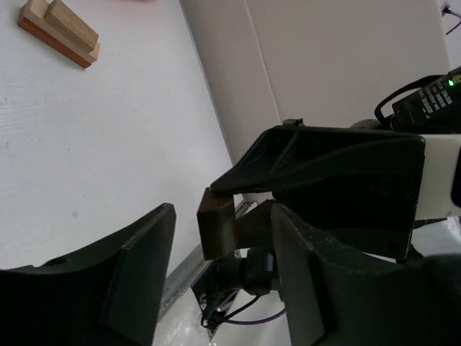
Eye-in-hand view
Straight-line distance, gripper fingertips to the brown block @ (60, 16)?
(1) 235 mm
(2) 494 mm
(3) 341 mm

(3)

